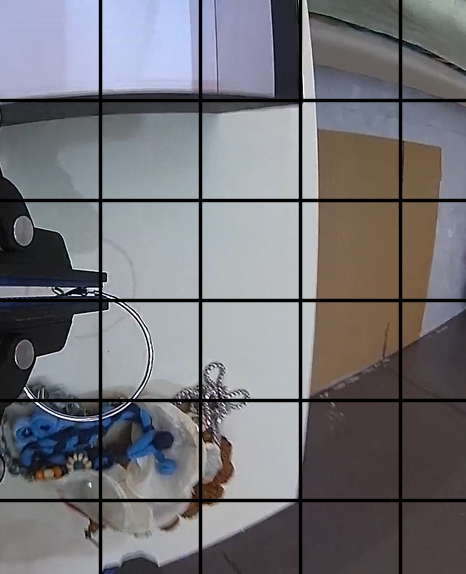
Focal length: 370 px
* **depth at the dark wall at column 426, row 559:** 50.6 centimetres
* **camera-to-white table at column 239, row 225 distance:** 19.4 centimetres
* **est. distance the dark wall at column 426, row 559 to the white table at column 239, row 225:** 74.7 centimetres
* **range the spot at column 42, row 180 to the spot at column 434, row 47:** 52.9 centimetres
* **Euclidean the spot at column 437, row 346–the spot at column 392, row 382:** 32.3 centimetres
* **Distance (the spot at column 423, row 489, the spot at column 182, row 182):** 84.9 centimetres
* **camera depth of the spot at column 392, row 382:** 105.8 centimetres
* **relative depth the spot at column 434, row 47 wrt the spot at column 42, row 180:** 24.8 centimetres
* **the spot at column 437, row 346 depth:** 122.9 centimetres
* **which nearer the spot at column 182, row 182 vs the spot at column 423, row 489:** the spot at column 182, row 182
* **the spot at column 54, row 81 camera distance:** 12.4 centimetres
